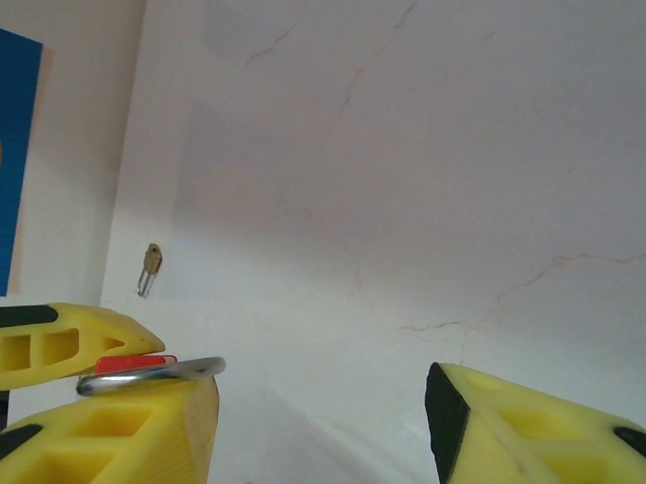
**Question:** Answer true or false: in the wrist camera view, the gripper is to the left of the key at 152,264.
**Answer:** false

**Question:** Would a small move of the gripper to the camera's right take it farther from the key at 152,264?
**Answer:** yes

